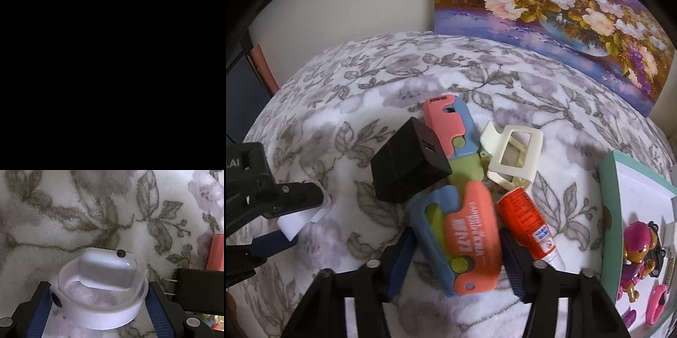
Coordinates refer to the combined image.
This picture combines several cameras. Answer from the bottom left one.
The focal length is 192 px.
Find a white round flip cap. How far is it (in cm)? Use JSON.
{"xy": [104, 313], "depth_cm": 9.8}
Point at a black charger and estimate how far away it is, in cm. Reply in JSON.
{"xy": [204, 290], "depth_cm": 14.3}
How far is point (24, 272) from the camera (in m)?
0.125
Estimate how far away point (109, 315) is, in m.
0.098
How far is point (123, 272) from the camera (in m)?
0.122
